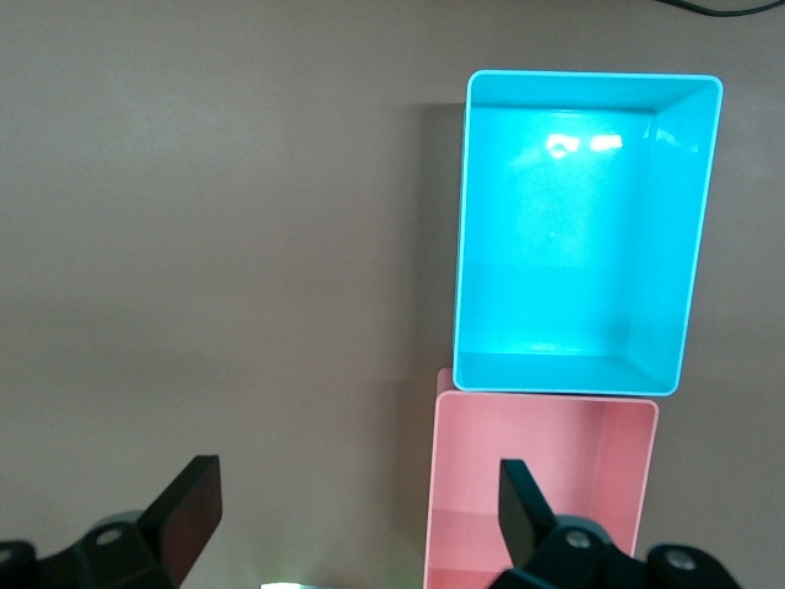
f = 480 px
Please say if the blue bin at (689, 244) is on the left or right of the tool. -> Right
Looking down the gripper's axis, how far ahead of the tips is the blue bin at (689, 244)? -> Around 314 mm
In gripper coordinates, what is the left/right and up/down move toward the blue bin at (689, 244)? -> Right by 308 mm, up by 75 mm
